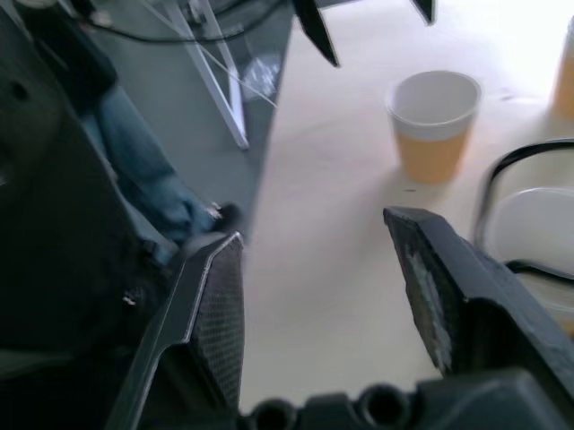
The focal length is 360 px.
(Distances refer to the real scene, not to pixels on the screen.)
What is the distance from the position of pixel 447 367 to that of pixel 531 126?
365 millimetres

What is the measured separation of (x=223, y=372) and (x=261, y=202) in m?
0.307

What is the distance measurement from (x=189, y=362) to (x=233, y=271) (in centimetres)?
3.1

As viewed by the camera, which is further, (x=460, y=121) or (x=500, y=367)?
(x=460, y=121)

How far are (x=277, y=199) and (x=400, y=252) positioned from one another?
28.0 cm

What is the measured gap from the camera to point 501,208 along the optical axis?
19.8 centimetres

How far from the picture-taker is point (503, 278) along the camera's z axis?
64mm

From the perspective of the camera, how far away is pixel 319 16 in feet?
0.853

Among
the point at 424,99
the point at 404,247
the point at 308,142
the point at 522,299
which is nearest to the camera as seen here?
the point at 522,299

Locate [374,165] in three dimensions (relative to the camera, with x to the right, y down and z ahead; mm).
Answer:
(94, -51, 364)

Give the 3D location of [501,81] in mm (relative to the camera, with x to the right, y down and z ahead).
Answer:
(247, -151, 394)

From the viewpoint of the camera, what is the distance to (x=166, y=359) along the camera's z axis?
61mm

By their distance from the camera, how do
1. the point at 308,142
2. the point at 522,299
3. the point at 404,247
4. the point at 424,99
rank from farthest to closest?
the point at 308,142, the point at 424,99, the point at 404,247, the point at 522,299

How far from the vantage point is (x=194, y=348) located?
6.2cm

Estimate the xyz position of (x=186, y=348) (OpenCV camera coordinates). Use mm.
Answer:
(-17, 23, 61)

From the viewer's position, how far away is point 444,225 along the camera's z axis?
0.252ft

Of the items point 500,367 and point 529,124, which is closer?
point 500,367

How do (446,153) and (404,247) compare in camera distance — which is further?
(446,153)

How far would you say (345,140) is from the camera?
0.398m

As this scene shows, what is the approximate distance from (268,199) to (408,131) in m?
0.154

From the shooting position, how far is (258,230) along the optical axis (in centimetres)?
34.9

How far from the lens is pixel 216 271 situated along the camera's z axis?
3.11 inches
